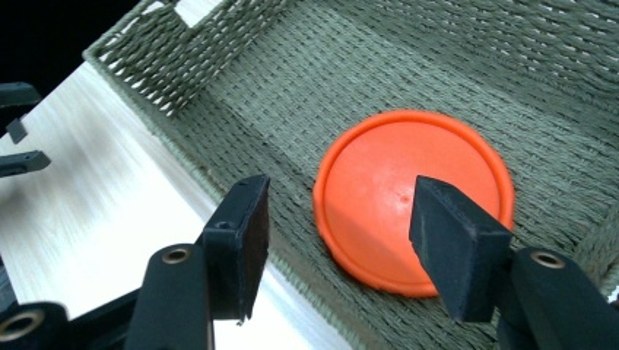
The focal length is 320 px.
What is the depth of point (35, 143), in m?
0.443
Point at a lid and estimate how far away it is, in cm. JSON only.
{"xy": [380, 181], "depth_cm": 26.5}
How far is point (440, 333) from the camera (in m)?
0.225
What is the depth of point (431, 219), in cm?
9.0
